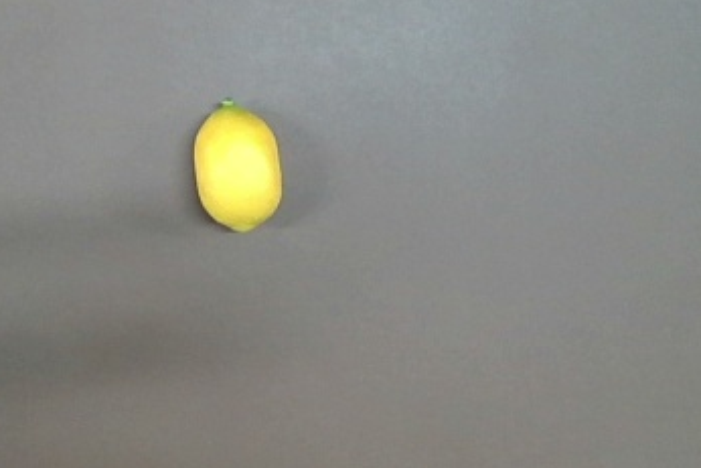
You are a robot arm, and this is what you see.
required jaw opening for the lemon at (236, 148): 0.057 m
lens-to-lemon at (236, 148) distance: 0.530 m
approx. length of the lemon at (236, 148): 0.087 m
